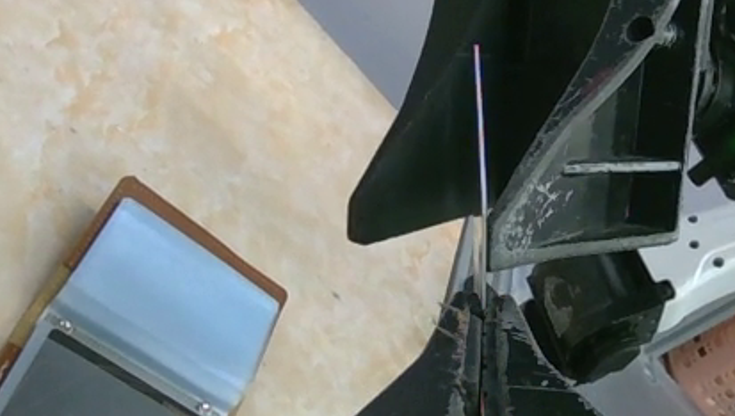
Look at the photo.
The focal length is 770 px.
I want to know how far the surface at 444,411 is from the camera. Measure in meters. 0.088 m
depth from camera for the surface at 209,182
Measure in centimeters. 47.8 cm
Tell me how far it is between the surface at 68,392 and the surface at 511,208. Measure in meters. 0.215 m
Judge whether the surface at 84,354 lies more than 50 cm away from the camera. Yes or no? no
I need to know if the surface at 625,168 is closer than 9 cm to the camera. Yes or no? no
